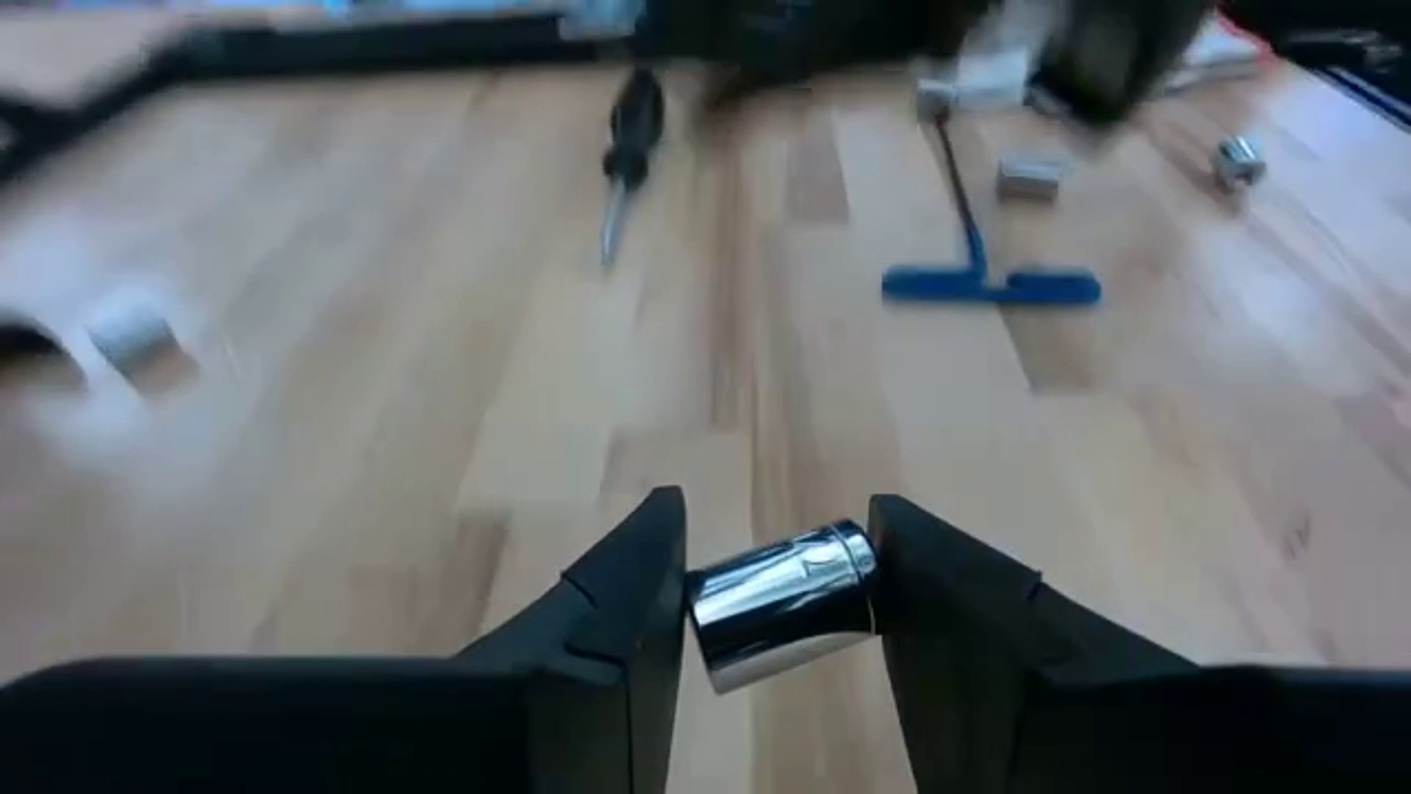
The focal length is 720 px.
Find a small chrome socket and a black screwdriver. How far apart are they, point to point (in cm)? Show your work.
Small chrome socket: pixel (785, 601), depth ~ 8.8 cm
Black screwdriver: pixel (625, 144), depth ~ 34.4 cm
Difference across the image ~ 15.8 cm
Depth difference = 34.4 - 8.8 = 25.6 cm
Distance = sqrt(difference across the image**2 + depth difference**2) = sqrt(15.8**2 + 25.6**2) = 30.1 cm
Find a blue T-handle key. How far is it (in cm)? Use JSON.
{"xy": [977, 283], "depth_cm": 27.1}
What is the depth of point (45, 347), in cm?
26.9
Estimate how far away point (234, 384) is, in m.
0.257
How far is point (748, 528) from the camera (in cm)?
19.7
